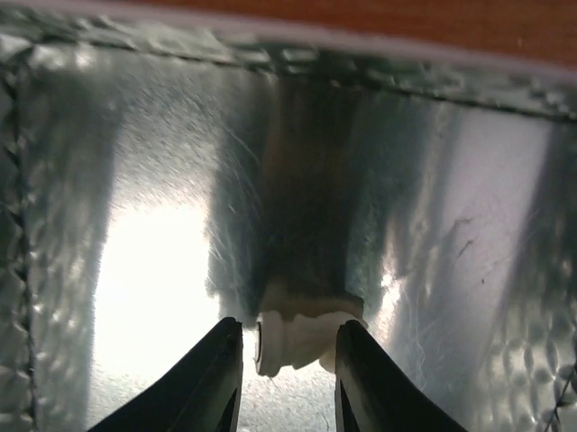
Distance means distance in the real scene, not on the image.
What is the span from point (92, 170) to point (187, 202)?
1.08 inches

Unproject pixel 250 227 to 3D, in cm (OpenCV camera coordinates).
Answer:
(-1.1, 0.4, 10.0)

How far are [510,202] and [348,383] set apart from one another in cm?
6.6

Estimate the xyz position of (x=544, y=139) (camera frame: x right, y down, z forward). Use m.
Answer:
(0.067, -0.020, 0.092)

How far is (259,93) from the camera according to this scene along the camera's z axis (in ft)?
0.297

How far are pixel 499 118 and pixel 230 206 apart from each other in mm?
75

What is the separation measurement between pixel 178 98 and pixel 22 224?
0.193 ft

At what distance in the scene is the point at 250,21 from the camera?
8.7 centimetres

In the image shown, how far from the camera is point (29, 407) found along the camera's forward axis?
0.383ft

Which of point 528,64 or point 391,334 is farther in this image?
point 391,334

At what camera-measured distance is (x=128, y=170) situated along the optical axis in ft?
0.317

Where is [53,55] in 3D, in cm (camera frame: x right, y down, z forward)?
(-6.0, -4.1, 9.0)

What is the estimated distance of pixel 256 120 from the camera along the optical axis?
3.63 inches

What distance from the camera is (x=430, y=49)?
88 millimetres

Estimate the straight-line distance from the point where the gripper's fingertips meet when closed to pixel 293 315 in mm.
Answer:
8

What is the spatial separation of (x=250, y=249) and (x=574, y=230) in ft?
0.301

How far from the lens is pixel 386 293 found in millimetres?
105

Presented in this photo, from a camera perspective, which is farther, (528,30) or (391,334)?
(391,334)

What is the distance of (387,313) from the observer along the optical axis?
0.350ft

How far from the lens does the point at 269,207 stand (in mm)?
99

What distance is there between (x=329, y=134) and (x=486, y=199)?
4.7 cm

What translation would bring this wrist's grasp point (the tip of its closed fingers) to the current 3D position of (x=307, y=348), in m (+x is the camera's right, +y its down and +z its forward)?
(0.004, 0.006, 0.004)

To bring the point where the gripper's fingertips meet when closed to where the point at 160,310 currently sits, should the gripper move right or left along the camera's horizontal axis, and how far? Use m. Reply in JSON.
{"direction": "left", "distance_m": 0.041}

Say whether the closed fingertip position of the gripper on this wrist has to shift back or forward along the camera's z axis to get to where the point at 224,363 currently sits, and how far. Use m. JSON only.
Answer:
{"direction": "back", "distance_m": 0.020}
